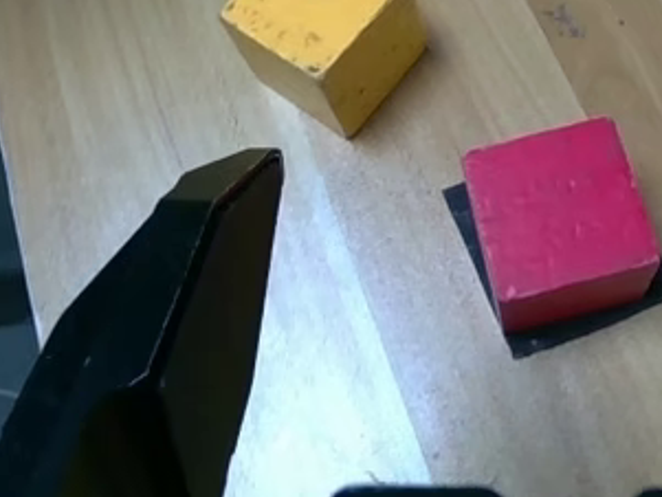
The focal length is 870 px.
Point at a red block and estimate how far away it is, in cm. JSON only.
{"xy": [566, 234], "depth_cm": 20.8}
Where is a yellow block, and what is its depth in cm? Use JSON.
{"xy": [322, 20], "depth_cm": 24.3}
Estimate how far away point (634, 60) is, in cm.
27.0
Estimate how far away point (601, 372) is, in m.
0.233
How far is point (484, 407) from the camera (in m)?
0.232
